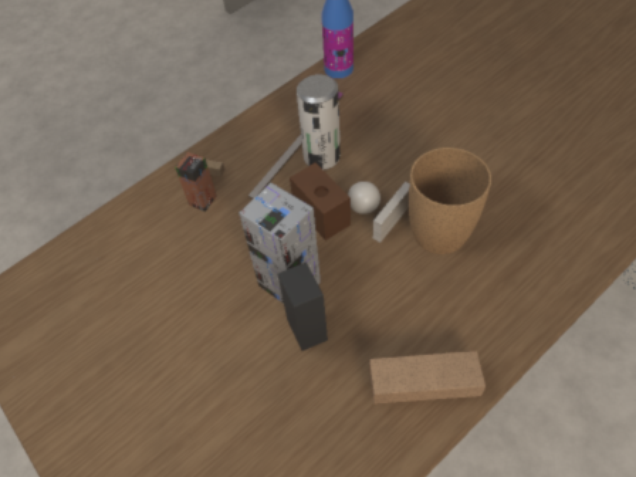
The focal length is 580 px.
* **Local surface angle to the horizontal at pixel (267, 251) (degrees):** 90°
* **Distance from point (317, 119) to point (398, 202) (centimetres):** 14.8 cm
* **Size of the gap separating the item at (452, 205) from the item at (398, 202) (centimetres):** 1.2 cm
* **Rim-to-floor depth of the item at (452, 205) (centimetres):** 10.8 cm
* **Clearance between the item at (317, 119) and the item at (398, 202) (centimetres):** 11.2 cm
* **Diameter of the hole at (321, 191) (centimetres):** 1.8 cm
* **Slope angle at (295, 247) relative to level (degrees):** 90°
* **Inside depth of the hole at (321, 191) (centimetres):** 0.7 cm
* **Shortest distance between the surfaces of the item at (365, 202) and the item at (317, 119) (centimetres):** 6.1 cm
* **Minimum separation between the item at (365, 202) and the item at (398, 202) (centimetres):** 1.7 cm
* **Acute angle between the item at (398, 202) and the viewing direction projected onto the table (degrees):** 40°
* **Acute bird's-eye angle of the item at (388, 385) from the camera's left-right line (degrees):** 5°
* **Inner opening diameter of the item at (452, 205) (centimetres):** 8.4 cm
